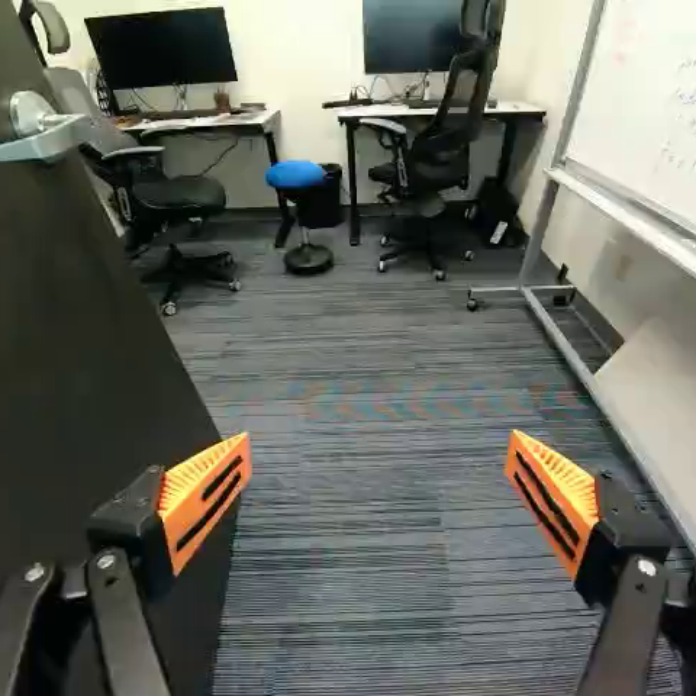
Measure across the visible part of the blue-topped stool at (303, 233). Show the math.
Physical size ≈ 60.8 cm
Endpoints: (303, 161), (303, 274)
Apparent size = 274 − 161 = 113 px
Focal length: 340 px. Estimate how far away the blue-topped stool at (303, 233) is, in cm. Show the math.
Depth = focal length × physical size ÷ apparent size = 340 × 60.8 ÷ 113 = 182.9 cm
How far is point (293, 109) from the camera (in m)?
2.40
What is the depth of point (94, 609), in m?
0.09
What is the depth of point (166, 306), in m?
1.84
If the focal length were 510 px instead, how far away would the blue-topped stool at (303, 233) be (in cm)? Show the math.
Depth = focal length × physical size ÷ apparent size = 510 × 60.8 ÷ 113 = 274.4 cm
